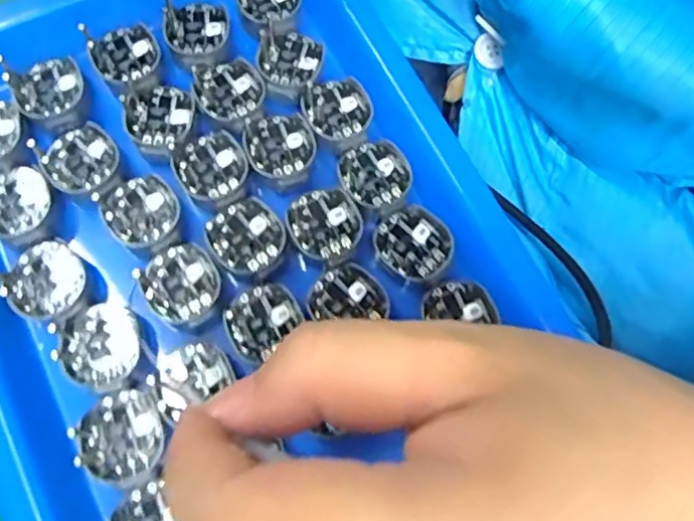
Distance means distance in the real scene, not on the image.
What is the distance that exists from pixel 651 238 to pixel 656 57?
90mm

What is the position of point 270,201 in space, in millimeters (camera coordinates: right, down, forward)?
(-28, -22, 228)

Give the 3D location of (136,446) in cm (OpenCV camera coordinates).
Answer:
(-6.7, 5.8, 20.6)

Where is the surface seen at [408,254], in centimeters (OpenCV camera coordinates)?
(2.2, -0.2, 22.5)

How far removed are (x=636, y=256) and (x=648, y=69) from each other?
3.64 inches

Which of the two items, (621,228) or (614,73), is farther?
(621,228)

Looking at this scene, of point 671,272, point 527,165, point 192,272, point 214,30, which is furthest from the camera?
point 527,165

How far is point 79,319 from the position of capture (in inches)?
8.43

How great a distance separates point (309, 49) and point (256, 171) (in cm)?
5.6

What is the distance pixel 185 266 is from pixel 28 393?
6.4cm

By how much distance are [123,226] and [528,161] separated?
0.655ft

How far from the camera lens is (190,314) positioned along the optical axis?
21.7 cm

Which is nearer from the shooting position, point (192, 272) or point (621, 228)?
point (192, 272)

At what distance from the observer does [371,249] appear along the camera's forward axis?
8.87 inches

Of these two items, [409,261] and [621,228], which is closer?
[409,261]

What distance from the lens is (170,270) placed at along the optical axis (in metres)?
0.221

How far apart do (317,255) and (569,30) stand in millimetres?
131

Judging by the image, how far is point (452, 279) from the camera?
0.223 metres

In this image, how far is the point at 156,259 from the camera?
0.222 meters

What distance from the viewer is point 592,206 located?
0.967 ft

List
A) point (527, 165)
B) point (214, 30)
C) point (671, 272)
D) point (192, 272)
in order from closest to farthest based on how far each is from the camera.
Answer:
point (192, 272) → point (214, 30) → point (671, 272) → point (527, 165)

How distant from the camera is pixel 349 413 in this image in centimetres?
13.8

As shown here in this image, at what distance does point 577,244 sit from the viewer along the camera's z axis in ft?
0.977
